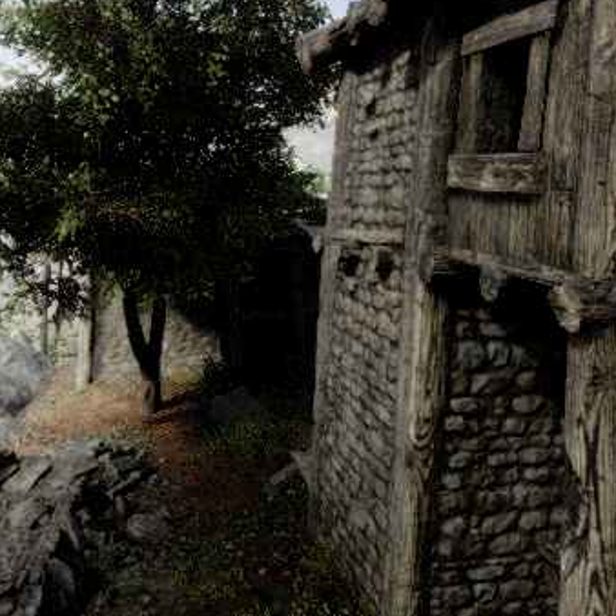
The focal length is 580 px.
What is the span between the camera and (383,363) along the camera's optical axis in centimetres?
729

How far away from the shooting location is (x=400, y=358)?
6708mm

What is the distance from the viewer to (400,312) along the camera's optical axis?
695 centimetres

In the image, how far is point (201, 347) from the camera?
871 inches

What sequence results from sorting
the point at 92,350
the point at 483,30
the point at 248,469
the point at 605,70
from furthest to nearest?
the point at 92,350 → the point at 248,469 → the point at 483,30 → the point at 605,70

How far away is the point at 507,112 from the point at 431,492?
399cm

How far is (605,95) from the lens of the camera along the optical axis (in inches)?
165

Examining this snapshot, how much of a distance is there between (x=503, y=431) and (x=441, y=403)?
86 centimetres

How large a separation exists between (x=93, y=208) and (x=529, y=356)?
726cm

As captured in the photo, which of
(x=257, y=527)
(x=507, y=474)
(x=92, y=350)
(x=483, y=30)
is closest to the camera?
(x=483, y=30)

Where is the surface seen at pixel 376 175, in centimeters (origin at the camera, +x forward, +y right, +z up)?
(763, 86, 177)

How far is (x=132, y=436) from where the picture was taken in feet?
51.2

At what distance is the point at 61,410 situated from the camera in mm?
18470

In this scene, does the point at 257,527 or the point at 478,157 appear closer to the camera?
the point at 478,157

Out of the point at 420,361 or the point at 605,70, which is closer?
the point at 605,70

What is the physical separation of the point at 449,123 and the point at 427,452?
345 cm

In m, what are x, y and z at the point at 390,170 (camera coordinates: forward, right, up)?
(7.23, 0.99, 1.74)

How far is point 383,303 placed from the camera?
7.36 metres

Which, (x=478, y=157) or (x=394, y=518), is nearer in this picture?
(x=478, y=157)

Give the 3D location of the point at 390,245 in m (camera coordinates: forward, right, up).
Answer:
(7.17, 0.96, 0.81)

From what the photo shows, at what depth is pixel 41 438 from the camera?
1576 cm

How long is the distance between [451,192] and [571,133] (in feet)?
5.56

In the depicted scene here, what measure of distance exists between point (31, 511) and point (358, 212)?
295 inches
